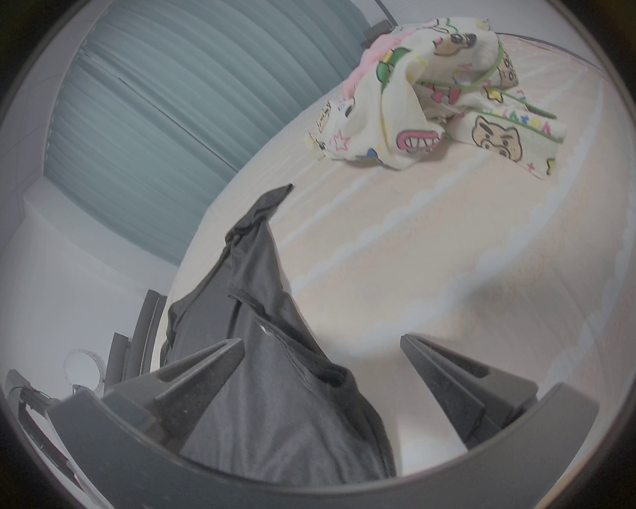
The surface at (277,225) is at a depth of 10 inches.
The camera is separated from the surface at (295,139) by 20 inches.
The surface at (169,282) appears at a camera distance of 71 inches.
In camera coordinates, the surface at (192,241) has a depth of 37 inches.
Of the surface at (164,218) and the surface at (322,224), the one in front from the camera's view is the surface at (322,224).
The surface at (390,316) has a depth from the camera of 4 inches.
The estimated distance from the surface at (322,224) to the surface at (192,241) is 43 inches.
